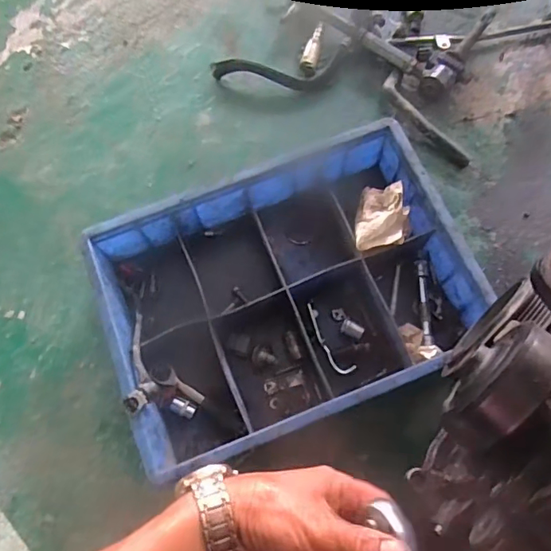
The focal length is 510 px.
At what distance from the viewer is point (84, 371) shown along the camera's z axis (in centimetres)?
68.3

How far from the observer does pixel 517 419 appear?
29.3cm

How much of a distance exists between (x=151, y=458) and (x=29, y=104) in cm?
59.5

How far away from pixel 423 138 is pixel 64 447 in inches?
25.78

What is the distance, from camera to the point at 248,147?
77.8cm

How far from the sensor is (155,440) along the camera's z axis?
57.4cm

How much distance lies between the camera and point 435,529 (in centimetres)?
45.0

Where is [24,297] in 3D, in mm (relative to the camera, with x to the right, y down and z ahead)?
(-349, 30, 711)

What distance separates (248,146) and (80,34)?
1.184ft

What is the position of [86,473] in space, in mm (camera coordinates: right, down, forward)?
(-238, 249, 643)

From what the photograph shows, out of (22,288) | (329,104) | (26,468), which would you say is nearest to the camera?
(26,468)

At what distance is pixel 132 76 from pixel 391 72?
1.348 feet

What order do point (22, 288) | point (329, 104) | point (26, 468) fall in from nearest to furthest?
point (26, 468) → point (22, 288) → point (329, 104)

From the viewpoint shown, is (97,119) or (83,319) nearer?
(83,319)

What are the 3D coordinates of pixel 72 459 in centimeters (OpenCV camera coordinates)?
(-25.9, 23.4, 65.0)

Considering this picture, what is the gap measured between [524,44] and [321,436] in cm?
67.6

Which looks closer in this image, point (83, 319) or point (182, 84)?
point (83, 319)

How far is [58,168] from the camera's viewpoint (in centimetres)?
77.2

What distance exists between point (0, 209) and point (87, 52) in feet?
0.981

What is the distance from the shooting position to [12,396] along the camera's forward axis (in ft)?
2.213

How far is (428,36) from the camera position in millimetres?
798

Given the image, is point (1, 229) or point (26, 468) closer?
point (26, 468)

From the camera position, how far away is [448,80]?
0.760 meters
